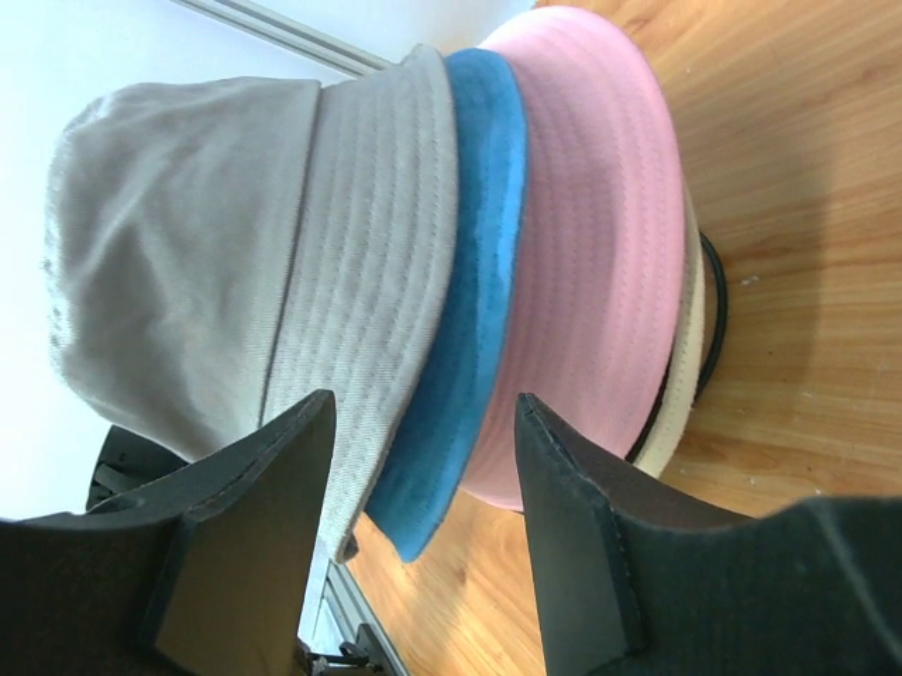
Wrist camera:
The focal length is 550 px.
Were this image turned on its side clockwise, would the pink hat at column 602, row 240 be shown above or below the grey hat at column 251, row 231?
Below.

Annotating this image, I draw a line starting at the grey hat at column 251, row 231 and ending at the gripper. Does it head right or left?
Right.

